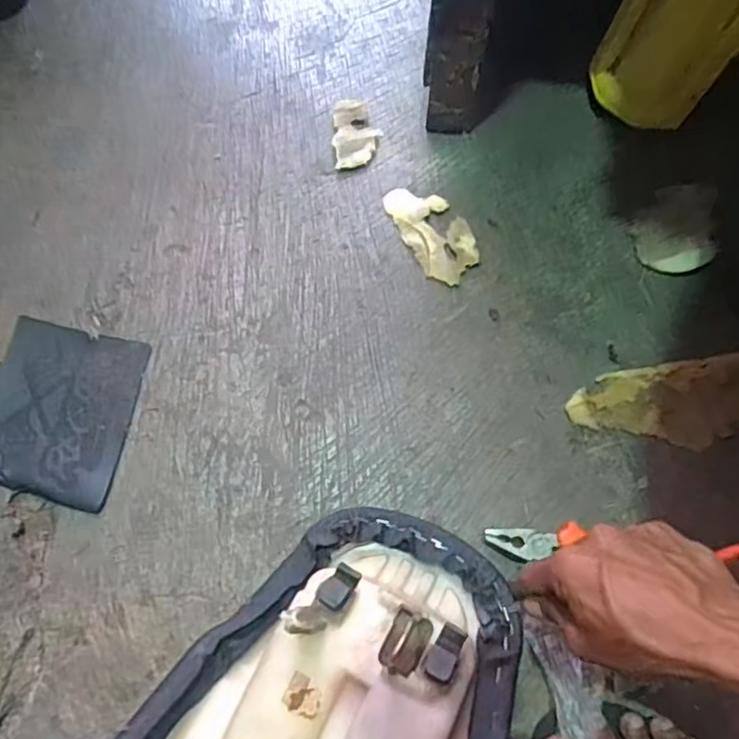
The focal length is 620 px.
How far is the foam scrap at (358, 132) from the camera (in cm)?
65.0
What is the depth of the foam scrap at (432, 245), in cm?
61.6
